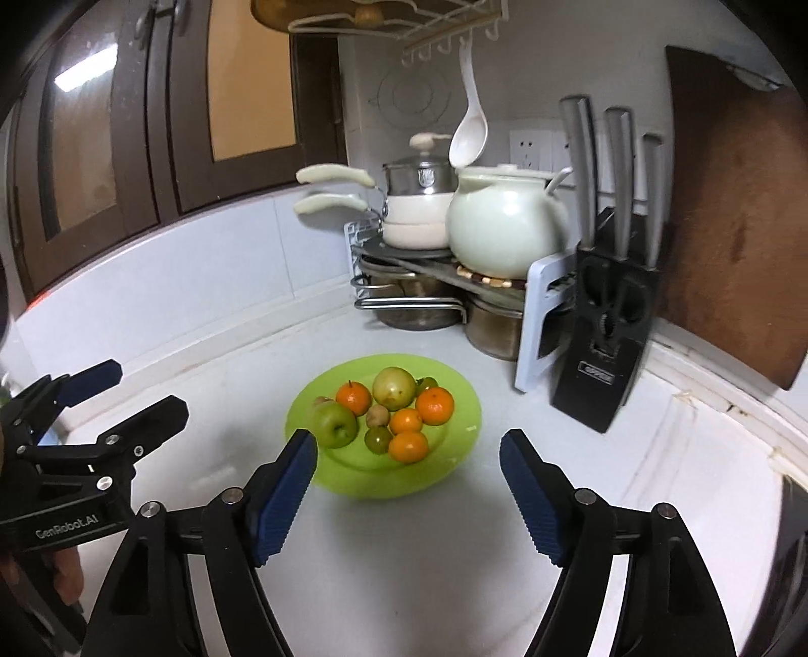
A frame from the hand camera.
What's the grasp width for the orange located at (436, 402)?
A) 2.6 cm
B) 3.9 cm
B
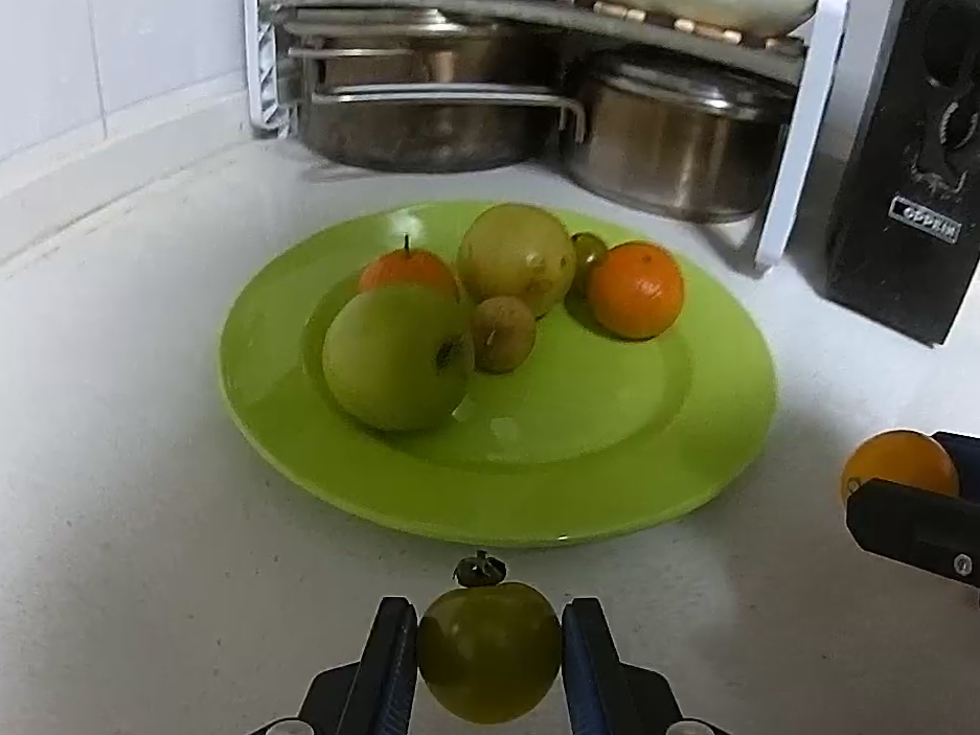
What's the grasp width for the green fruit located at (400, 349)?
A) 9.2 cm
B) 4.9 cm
B
